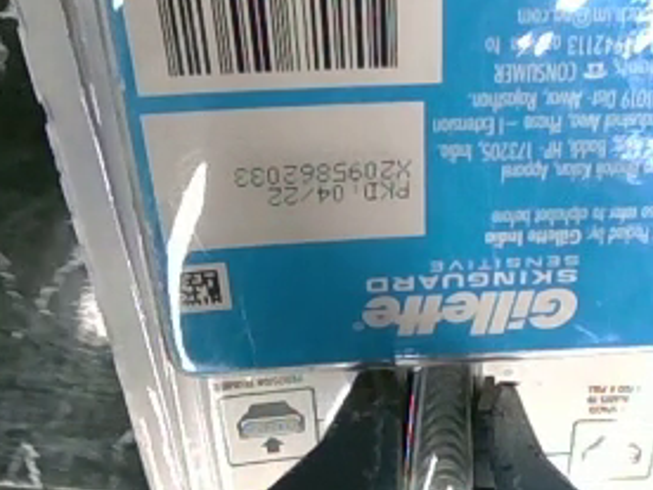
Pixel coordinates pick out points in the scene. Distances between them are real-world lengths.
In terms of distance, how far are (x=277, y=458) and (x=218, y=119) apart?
6.3 centimetres

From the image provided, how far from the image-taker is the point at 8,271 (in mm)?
185

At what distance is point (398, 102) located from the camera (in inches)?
4.17

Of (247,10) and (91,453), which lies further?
(91,453)

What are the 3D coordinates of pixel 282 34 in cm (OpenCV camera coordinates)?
(-0.4, -2.3, 10.2)

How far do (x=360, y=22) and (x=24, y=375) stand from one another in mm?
124

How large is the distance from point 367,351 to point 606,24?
5.2 centimetres

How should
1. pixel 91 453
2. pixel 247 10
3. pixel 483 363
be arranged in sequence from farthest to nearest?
1. pixel 91 453
2. pixel 483 363
3. pixel 247 10

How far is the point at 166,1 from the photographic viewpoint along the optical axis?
0.331 feet

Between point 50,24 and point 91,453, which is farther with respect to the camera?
point 91,453

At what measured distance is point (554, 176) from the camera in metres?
0.110

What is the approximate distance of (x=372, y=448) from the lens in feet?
0.363

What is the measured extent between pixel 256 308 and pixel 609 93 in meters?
0.051

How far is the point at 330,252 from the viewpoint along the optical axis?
0.116 m

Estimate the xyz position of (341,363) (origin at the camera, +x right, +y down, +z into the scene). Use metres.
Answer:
(0.002, 0.016, 0.125)

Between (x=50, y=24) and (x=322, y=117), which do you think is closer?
(x=322, y=117)

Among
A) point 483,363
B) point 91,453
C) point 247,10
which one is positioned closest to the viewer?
point 247,10

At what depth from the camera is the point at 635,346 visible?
12.2 cm

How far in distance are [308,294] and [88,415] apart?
101mm

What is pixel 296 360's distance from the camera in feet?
0.411

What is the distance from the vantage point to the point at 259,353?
124 mm

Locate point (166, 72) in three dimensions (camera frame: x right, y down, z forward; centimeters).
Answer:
(-1.7, -1.9, 10.5)
